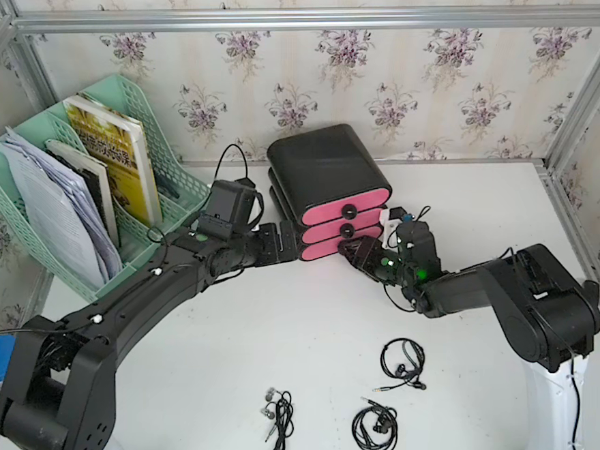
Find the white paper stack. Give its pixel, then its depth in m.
(51, 196), 0.851 m
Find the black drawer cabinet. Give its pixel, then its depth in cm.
(309, 167), 99.8 cm
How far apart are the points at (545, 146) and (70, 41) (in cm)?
112.4
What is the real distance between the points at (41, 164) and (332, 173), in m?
0.522
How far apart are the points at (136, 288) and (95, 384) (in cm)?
12.4
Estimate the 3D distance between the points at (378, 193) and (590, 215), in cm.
55.0
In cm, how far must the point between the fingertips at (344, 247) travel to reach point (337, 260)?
3.2
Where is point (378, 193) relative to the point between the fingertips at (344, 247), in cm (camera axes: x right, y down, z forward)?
5.9, -10.9, -7.7
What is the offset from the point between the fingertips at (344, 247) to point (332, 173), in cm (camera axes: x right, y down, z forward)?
-2.8, -15.1, -3.9
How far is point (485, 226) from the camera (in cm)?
111.3
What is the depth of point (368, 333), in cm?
94.2
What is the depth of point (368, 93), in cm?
113.2
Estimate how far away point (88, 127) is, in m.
0.956
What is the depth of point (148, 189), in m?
1.012
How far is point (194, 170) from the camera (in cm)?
127.0
